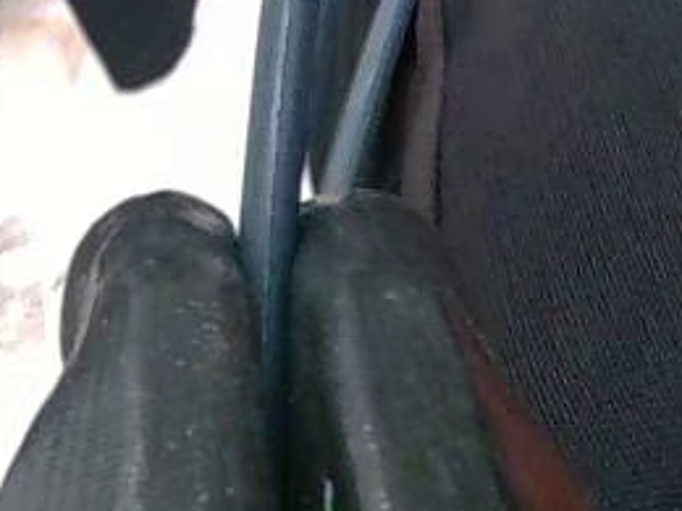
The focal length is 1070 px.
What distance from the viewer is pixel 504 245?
0.385 ft

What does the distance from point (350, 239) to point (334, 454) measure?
1.8cm

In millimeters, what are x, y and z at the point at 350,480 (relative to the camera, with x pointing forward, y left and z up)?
(61, 0, -12)

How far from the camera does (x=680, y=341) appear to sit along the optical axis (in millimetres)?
108

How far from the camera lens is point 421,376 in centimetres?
6.5

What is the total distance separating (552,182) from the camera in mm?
119

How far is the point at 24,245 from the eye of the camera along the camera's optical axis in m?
1.265

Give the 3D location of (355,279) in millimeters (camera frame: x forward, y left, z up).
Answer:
(72, -1, -1)

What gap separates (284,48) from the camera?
81mm

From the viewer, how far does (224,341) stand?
6.7 cm

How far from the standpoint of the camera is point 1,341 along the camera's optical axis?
3.920ft

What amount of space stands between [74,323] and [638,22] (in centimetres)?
7.7

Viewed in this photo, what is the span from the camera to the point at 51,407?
65 millimetres

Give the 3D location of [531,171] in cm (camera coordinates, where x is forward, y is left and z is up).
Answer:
(12.2, -2.1, 1.0)

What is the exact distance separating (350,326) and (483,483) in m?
0.014
